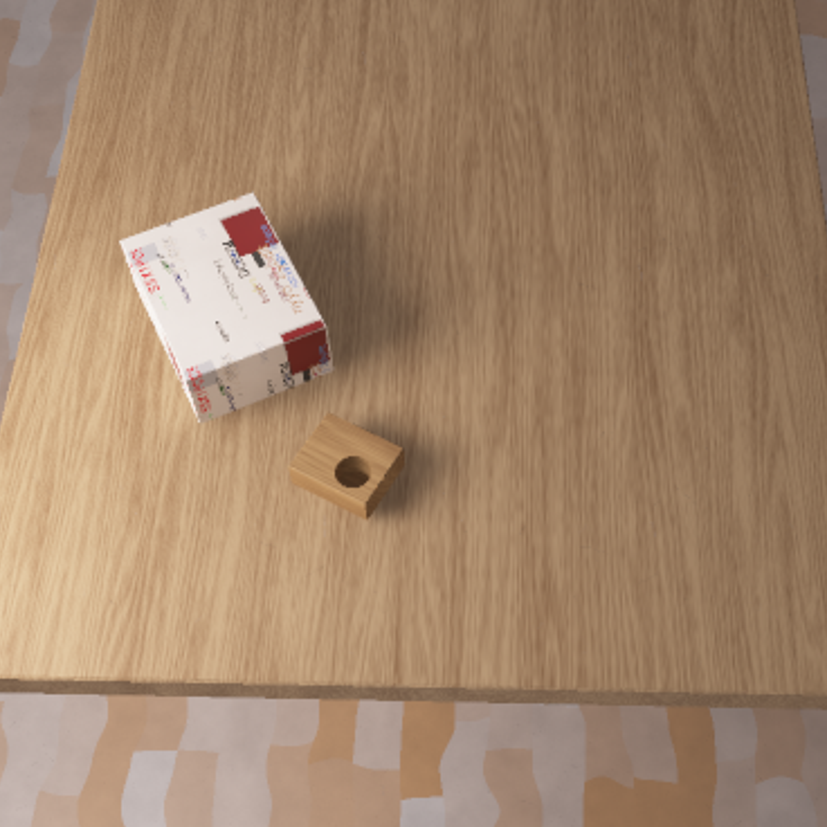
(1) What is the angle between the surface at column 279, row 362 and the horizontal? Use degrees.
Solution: approx. 90°
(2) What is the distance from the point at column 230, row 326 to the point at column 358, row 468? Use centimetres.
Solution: approx. 13.2 cm
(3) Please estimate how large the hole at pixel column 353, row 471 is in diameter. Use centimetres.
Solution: approx. 2.5 cm
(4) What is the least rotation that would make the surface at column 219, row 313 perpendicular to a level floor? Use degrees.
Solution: approx. 90°
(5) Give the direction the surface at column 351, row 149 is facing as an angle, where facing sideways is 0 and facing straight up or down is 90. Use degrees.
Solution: approx. 90°
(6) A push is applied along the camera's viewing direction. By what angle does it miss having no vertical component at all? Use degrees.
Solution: approx. 57°
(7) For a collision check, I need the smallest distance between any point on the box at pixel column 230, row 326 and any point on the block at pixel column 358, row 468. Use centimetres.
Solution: approx. 4.5 cm
